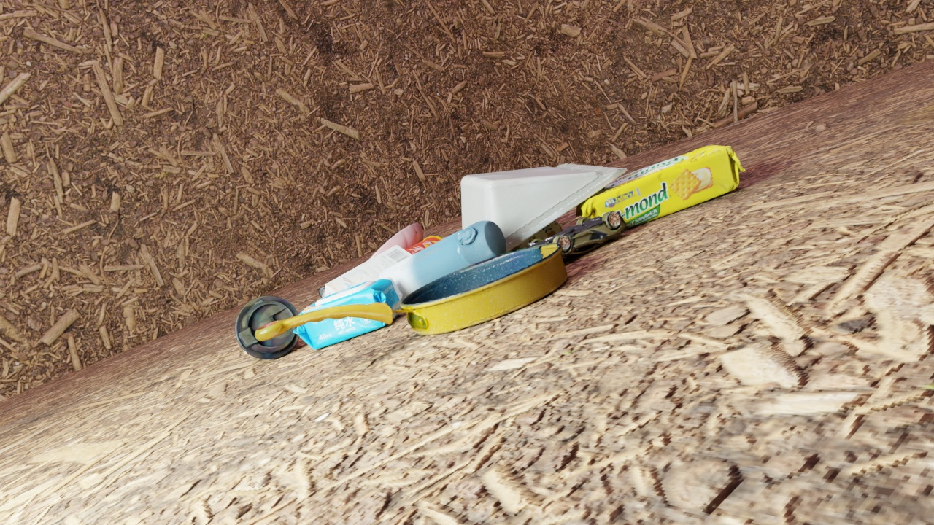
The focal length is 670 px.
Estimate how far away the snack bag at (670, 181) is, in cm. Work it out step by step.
Edge pixels: (579, 217), (740, 161)
Real size parallel to the image plane ≈ 25.5 cm
Size in pixels = √((740 - 579)² + (217 - 161)²) = 170 px
Depth = focal length × real size / size in pixels = 670 × 25.5 / 170 = 100.5 cm
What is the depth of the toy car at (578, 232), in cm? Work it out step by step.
Edge pixels: (530, 246), (618, 212)
Real size parallel to the image plane ≈ 12.7 cm
Size in pixels = √((618 - 530)² + (246 - 212)²) = 94 px
Depth = focal length × real size / size in pixels = 670 × 12.7 / 94 = 90.5 cm
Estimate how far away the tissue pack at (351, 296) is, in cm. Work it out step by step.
Edge pixels: (294, 333), (398, 295)
Real size parallel to the image plane ≈ 15.3 cm
Size in pixels = √((398 - 294)² + (333 - 295)²) = 111 px
Depth = focal length × real size / size in pixels = 670 × 15.3 / 111 = 92.4 cm
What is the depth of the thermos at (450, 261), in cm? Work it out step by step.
Edge pixels: (380, 277), (498, 225)
Real size parallel to the image plane ≈ 18.3 cm
Size in pixels = √((498 - 380)² + (277 - 225)²) = 129 px
Depth = focal length × real size / size in pixels = 670 × 18.3 / 129 = 95.0 cm
